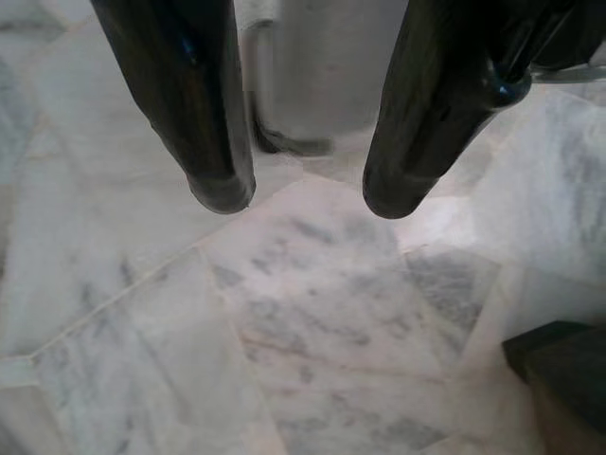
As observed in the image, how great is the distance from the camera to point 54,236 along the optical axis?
581 millimetres

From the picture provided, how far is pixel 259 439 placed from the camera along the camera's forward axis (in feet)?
2.11

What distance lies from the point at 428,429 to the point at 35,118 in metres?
0.85

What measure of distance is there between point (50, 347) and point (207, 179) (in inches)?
26.72

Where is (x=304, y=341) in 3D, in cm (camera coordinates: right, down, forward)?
(-0.2, 19.8, 63.7)

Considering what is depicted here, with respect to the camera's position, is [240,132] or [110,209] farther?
[110,209]

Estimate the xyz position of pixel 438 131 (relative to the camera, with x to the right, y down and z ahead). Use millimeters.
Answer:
(23, -16, 63)

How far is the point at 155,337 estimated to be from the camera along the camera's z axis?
2.002ft

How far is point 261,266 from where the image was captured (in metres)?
0.62

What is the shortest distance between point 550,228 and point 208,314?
632mm

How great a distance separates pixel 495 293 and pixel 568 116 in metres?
0.35

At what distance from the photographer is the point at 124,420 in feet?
2.02

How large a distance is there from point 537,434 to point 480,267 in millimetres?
413

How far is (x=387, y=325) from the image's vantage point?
652 millimetres

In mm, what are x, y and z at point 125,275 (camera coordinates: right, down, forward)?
(-290, 80, 598)

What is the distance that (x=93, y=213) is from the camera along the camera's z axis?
0.58m

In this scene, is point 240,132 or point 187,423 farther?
point 187,423

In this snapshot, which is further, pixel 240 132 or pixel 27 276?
pixel 27 276

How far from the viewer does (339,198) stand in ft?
2.04

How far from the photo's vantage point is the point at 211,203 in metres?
0.09

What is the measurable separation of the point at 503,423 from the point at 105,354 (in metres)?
0.76
